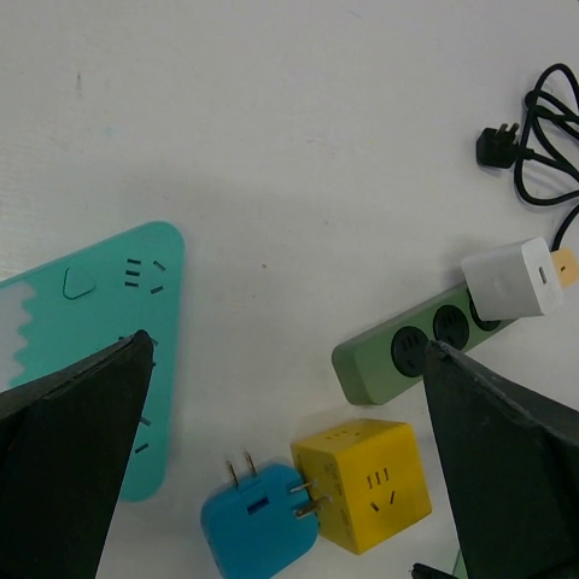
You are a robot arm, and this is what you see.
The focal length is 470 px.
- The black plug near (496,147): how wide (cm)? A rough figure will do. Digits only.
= 4
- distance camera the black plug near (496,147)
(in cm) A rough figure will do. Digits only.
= 44
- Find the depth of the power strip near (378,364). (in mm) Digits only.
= 326
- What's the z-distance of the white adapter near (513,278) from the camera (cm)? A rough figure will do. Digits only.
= 34
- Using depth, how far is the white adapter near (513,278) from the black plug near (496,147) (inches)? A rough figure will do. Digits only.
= 6
